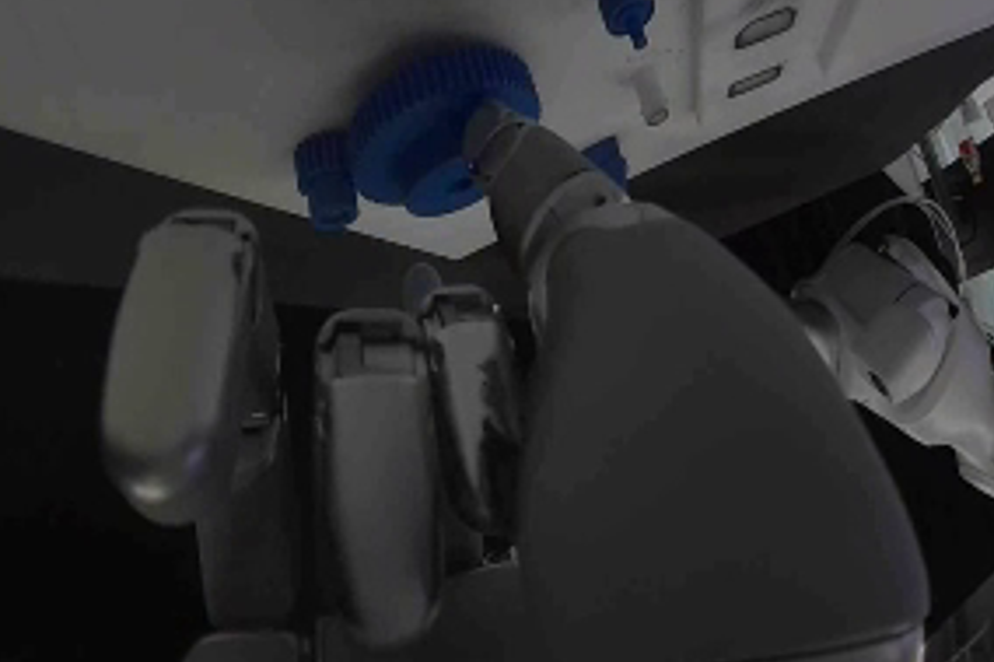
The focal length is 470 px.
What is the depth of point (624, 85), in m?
0.176
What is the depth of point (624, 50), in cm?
15.5
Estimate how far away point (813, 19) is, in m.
0.150
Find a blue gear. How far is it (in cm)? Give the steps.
Location: (407, 138)
Opposite edges: (382, 201), (495, 50)
Apparent size = √((495 - 382)² + (201 - 50)²) = 189 px
Actual size ≈ 5.4 cm
Depth = focal length × actual size / apparent size = 470 × 5.4 / 189 = 13.4 cm
